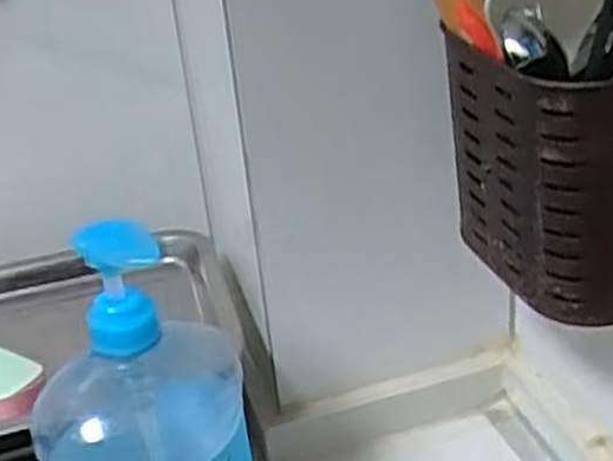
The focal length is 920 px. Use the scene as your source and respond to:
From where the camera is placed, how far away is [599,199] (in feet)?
1.477

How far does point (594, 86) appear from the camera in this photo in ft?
1.379

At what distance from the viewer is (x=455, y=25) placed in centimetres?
51.2

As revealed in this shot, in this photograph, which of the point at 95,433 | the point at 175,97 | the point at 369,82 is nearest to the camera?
the point at 95,433

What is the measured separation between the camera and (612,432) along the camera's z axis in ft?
2.021

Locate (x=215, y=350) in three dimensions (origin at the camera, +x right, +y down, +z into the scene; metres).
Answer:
(-0.052, 0.069, 0.530)

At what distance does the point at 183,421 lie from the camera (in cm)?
50.5

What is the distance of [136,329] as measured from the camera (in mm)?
474

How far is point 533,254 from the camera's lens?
49.2 centimetres

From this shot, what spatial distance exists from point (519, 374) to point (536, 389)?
0.063 ft

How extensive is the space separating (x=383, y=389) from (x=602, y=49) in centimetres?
35.5

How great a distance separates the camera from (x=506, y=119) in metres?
0.491

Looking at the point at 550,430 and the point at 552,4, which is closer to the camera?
the point at 552,4

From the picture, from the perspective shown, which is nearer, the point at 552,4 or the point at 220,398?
the point at 552,4

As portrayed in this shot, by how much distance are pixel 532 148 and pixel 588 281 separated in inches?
2.98

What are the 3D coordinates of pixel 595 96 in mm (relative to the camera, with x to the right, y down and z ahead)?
(134, -62, 422)

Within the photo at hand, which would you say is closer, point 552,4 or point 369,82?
point 552,4

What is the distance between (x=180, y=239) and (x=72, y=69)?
0.514 ft

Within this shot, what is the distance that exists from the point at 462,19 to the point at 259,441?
35.0cm

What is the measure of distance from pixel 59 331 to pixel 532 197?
371mm

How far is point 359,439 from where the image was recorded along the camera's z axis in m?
0.703

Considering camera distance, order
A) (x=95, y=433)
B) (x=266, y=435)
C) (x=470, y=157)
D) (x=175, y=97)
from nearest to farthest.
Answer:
(x=95, y=433) < (x=470, y=157) < (x=266, y=435) < (x=175, y=97)

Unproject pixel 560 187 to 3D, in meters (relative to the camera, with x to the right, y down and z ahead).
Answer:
(0.127, -0.022, 0.453)
